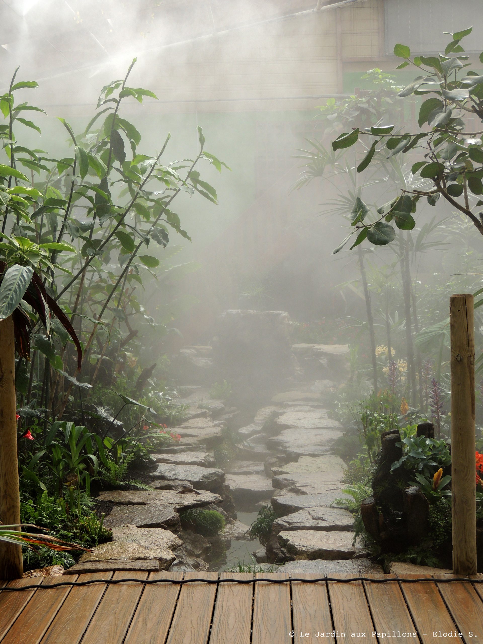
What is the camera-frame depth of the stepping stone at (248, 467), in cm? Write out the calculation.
Edges: (227, 470), (264, 470)
Actual span across the view ≈ 37.7 cm
Span in the image = 264 - 227 = 37 px
Focal length ≈ 480 px
Distance = focal length * actual span / span in the image = 480 * 37.7 / 37 = 489.1 cm
